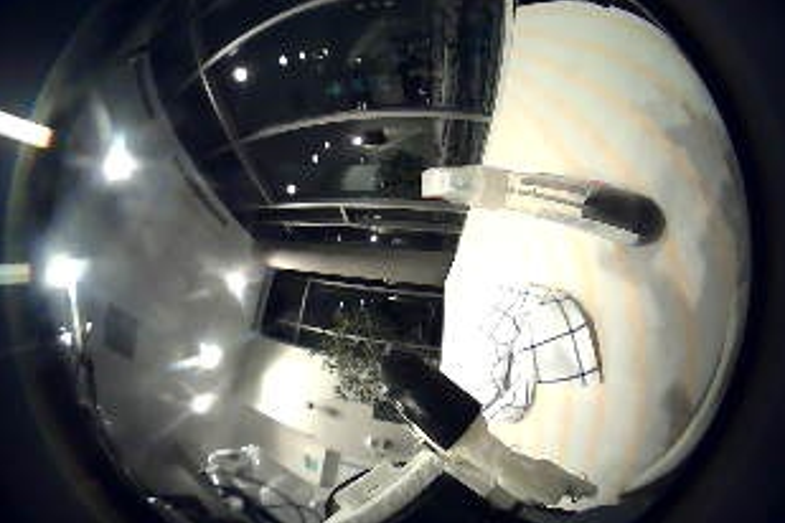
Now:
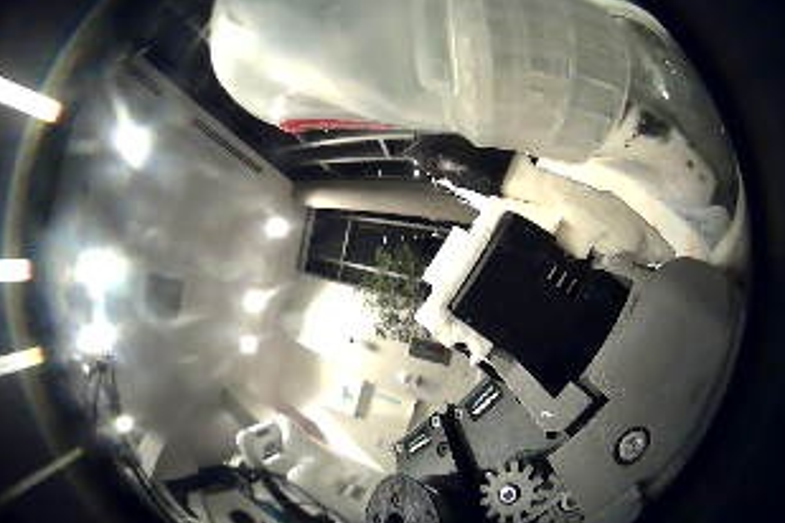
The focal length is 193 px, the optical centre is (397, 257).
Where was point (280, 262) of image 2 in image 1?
[238, 320]
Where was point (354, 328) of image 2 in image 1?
[313, 392]
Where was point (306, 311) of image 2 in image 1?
[262, 374]
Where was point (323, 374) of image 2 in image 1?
[283, 442]
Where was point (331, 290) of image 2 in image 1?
[288, 353]
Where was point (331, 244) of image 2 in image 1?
[288, 307]
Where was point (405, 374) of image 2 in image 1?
[371, 438]
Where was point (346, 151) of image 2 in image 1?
[308, 215]
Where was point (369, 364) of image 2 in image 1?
[331, 430]
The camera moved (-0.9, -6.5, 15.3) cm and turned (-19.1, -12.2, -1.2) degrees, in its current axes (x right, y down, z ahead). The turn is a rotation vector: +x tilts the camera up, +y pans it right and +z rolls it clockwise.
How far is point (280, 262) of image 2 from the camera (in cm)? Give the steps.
Match in image 1: (238, 320)
Lens distortion: too large to triangulate
Depth ≈ 395.3 cm
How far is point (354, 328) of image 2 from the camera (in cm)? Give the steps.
Match in image 1: (313, 392)
Lens distortion: too large to triangulate
Depth ≈ 362.6 cm
